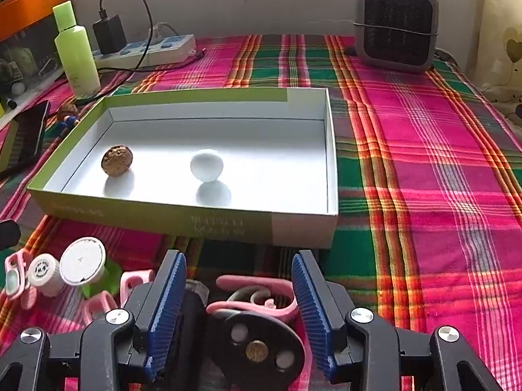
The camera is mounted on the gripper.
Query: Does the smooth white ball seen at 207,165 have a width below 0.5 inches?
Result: No.
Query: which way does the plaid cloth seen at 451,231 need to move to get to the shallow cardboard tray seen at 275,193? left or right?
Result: Left.
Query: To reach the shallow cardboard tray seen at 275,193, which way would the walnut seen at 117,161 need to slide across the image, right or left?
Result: Right.
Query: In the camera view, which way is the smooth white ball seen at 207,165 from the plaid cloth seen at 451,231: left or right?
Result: Left.
